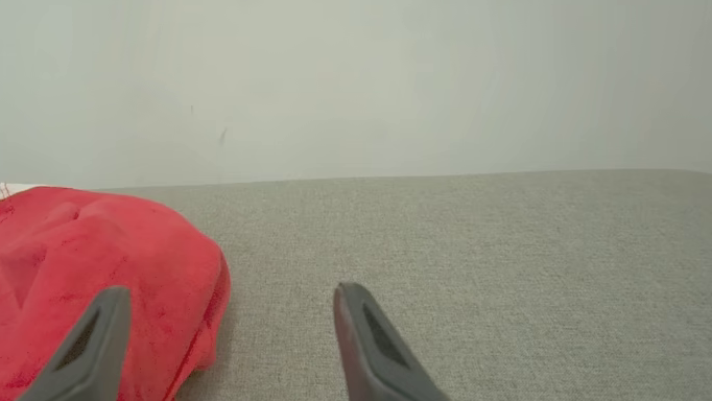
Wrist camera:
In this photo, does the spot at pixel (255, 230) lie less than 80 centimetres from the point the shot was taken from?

yes

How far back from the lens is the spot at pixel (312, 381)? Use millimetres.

229 millimetres

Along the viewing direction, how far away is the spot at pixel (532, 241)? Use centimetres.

35.8 centimetres

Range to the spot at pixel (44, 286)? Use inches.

6.2 inches

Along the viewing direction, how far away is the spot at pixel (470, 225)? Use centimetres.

38.0 centimetres

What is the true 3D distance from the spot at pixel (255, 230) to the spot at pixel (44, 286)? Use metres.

0.210 metres

